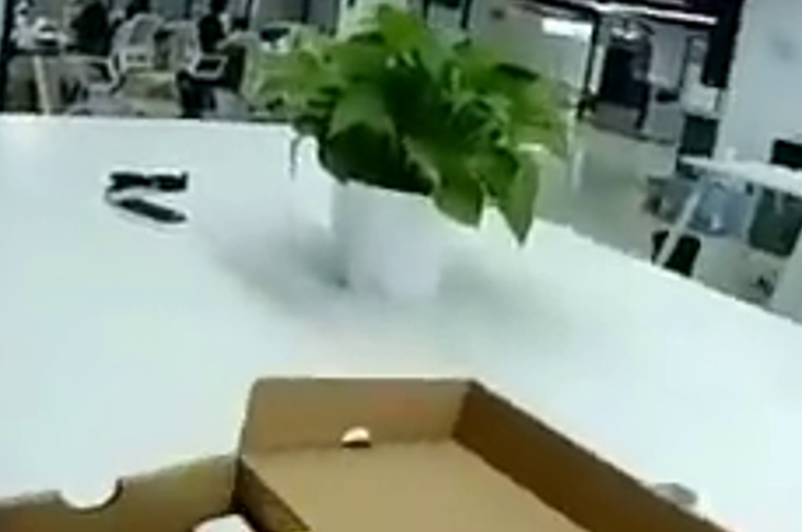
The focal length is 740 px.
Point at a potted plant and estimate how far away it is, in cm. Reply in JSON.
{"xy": [429, 131], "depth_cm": 78.7}
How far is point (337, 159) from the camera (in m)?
0.803
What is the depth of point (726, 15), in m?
5.164
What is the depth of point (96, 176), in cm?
112.7
